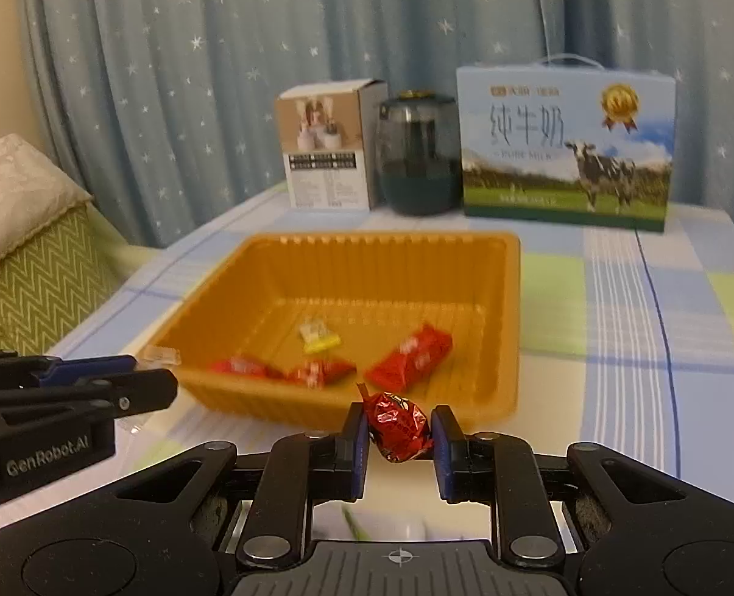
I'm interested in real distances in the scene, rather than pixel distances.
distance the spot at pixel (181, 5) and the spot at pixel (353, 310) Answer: 86.4 cm
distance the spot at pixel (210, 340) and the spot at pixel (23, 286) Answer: 89.3 cm
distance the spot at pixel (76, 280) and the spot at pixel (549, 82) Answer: 113.5 cm
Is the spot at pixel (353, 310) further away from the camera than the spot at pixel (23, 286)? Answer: Nope
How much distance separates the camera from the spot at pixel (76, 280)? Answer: 101.5 cm
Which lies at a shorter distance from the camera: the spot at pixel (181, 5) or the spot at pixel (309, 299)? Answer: The spot at pixel (309, 299)
